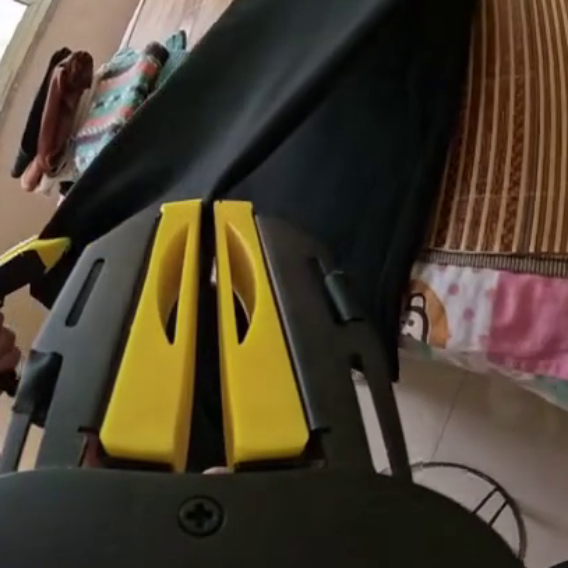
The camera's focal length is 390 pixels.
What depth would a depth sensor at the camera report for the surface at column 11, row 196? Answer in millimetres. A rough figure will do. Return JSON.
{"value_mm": 1301}

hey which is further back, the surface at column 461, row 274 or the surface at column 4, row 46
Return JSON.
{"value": "surface at column 4, row 46"}

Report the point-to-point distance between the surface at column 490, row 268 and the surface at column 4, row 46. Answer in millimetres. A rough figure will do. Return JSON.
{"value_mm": 1990}

